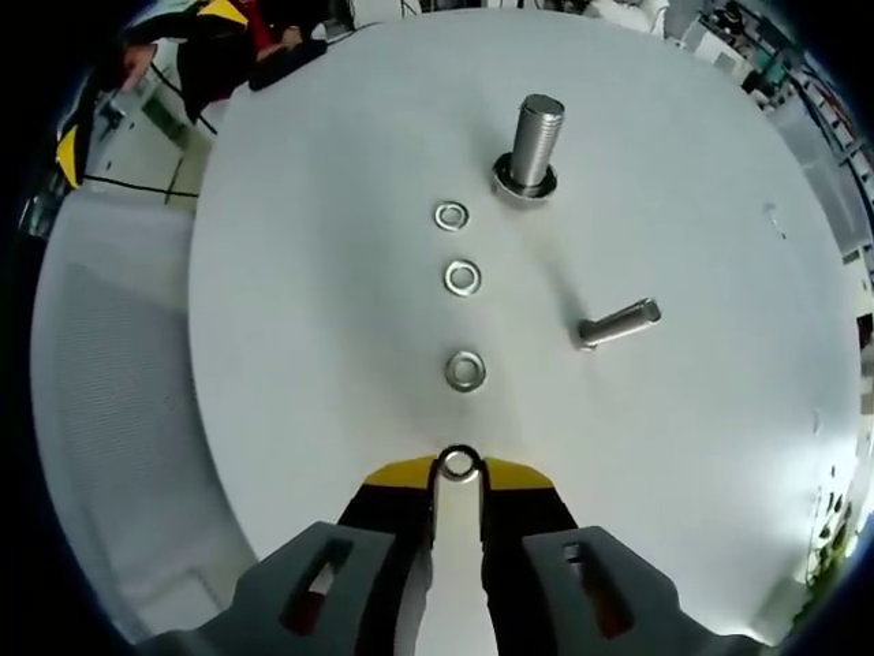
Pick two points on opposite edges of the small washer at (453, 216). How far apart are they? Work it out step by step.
True size ≈ 1.9 cm
Endpoints: (434, 216), (469, 216)
Size in the image = 469 − 434 = 35 px
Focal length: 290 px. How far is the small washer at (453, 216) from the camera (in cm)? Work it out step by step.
Depth = focal length × true size ÷ size in the image = 290 × 1.9 ÷ 35 = 15.7 cm
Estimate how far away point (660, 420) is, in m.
0.130
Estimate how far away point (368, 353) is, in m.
0.144
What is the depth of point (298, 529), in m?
0.130
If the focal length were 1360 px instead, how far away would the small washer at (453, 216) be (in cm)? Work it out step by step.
Depth = focal length × true size ÷ size in the image = 1360 × 1.9 ÷ 35 = 73.8 cm
